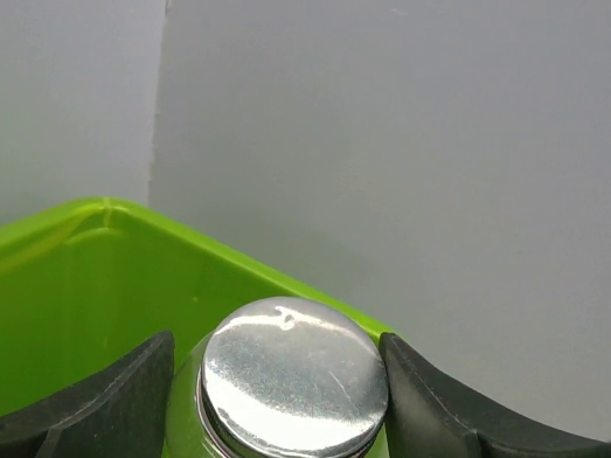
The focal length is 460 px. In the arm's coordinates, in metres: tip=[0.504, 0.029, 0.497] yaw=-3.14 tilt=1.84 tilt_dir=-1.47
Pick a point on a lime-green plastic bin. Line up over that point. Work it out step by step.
Lime-green plastic bin: at (49, 297)
Going straight down, the gripper lands at: (277, 344)
Gap right in the image ≈ -0.143 m
Gap up in the image ≈ 0.173 m
Image right, in the arm's axes = (cos(yaw), sin(yaw)) = (cos(-3.14), sin(-3.14)) = (-1.000, -0.002)
Image up, in the arm's axes = (-sin(yaw), cos(yaw)) = (0.002, -1.000)
Move = gap right * image right + gap up * image up = -0.143 * (-1.000, -0.002) + 0.173 * (0.002, -1.000) = (0.143, -0.173) m
Goal = tip + move = (0.504, 0.029) + (0.143, -0.173) = (0.647, -0.144) m
Length of the move = sqrt(0.143^2 + (-0.173)^2) = 0.224 m
Lined up to begin with (within 0.02 m)? 0.224 >= 0.02, so no
